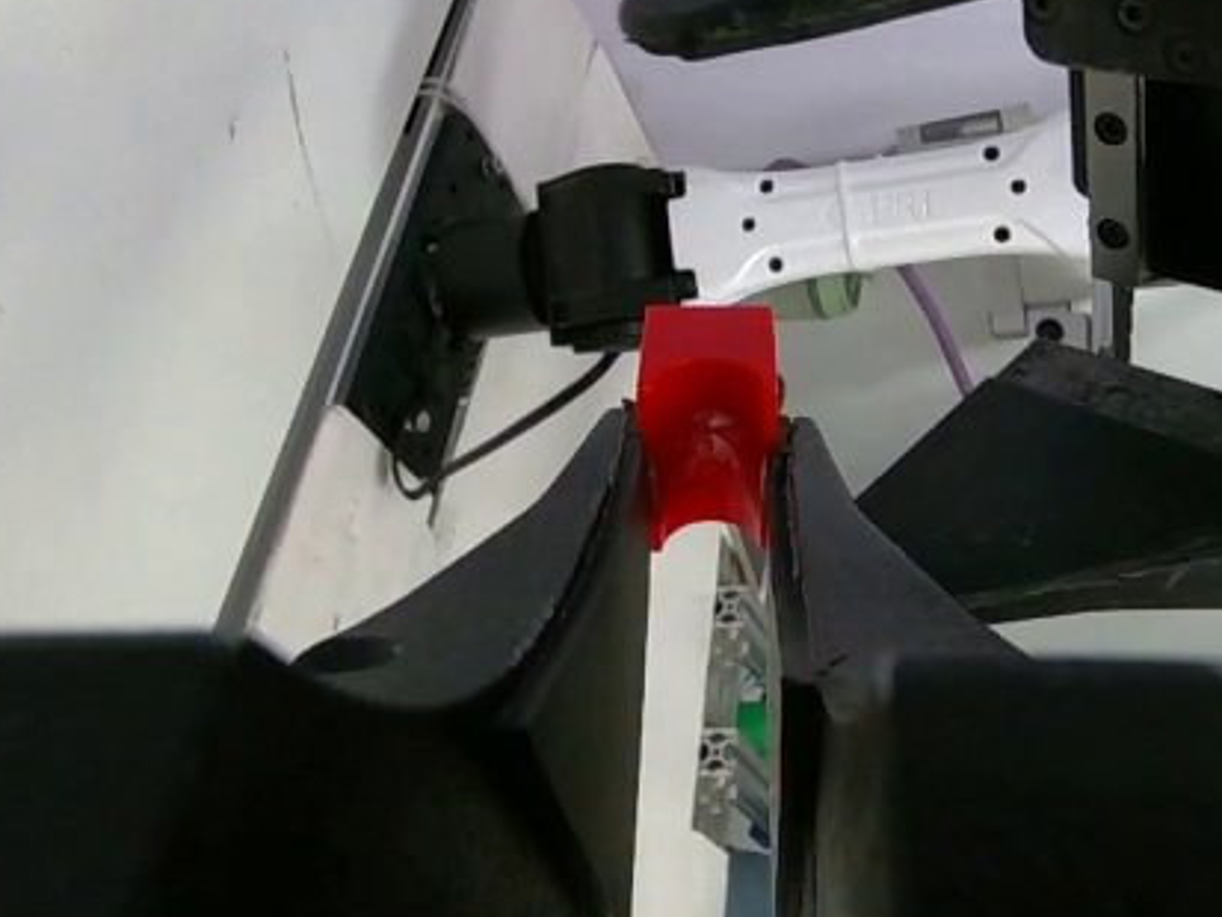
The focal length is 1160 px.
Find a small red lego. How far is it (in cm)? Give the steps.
Position in the image: (705, 415)
Edges: (708, 309), (708, 522)
Span in pixels = 522 - 309 = 213 px
Real span ≈ 2.5 cm
Depth = focal length · real span / span in pixels = 1160 · 2.5 / 213 = 13.6 cm
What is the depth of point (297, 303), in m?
0.502
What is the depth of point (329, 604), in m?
0.492
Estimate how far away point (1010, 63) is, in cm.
83.1
